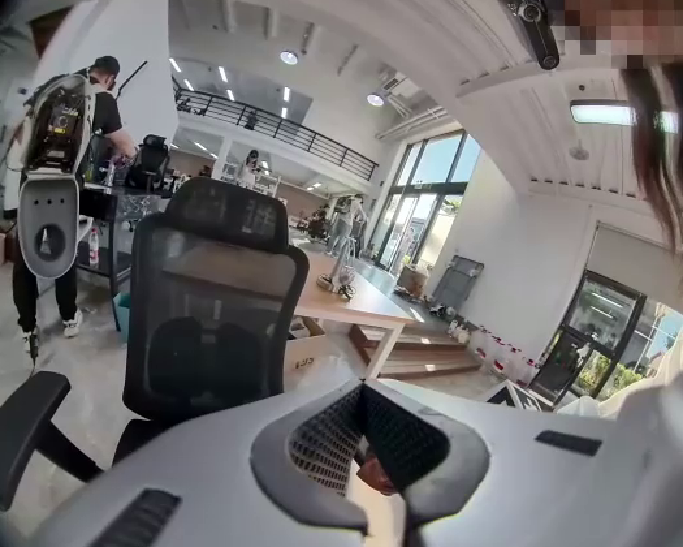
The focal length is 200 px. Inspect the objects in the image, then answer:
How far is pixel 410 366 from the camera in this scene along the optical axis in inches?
67.17

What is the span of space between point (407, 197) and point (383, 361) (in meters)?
5.39

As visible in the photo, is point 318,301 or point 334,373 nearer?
point 318,301

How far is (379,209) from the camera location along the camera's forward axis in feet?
19.83

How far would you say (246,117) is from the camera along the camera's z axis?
4891 mm

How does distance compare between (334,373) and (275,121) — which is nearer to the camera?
(334,373)

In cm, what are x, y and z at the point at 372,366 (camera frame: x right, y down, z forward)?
(16.3, 50.3, 98.3)

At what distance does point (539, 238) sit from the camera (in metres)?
2.00

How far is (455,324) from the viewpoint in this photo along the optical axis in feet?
8.21

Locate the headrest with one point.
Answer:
(224, 218)

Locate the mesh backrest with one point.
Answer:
[210,328]

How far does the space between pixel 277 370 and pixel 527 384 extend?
287.2cm

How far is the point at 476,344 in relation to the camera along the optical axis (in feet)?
7.68

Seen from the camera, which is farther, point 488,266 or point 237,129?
point 237,129

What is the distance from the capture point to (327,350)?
169.8 cm

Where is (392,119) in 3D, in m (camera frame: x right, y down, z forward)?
(1.622, -5.343, 5.681)

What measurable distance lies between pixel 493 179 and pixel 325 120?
5.20m

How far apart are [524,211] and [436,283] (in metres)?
1.96

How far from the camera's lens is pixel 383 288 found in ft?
12.49
